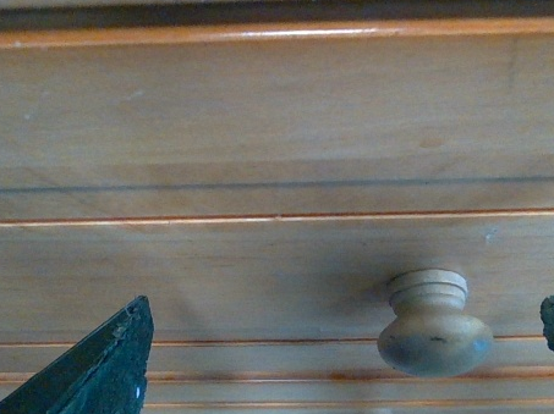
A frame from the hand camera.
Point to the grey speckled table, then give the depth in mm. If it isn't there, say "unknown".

unknown

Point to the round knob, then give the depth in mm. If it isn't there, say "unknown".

434,325, 97 mm

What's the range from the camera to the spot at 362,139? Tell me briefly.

It's about 73 mm away.

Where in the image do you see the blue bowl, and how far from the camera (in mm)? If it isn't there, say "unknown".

unknown

